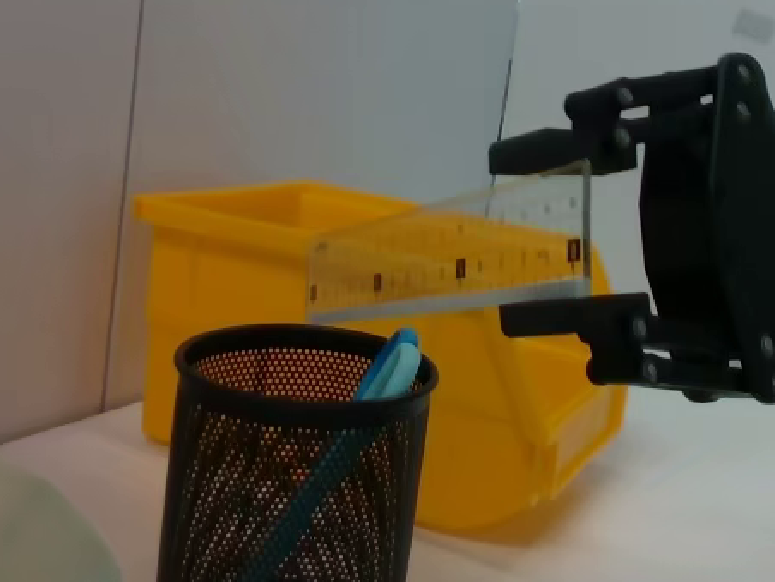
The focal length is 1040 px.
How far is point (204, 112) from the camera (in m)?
0.577
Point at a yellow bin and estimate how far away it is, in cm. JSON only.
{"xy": [522, 419], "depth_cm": 43.2}
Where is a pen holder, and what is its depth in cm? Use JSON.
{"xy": [270, 428], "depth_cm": 30.2}
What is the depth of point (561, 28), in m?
0.876
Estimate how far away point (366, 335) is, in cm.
37.6
